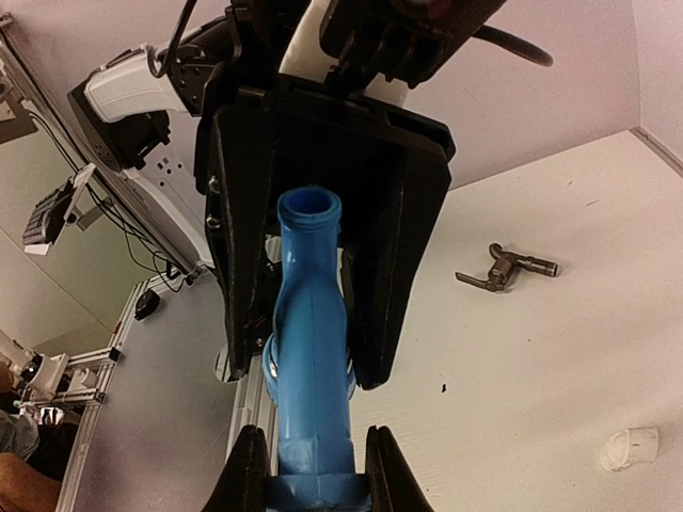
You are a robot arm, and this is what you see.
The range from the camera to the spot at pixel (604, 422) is 28.5 centimeters.
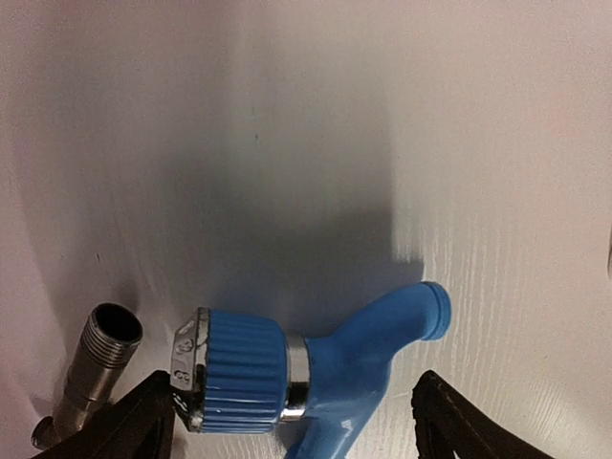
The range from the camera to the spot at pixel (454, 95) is 9.5 centimeters.
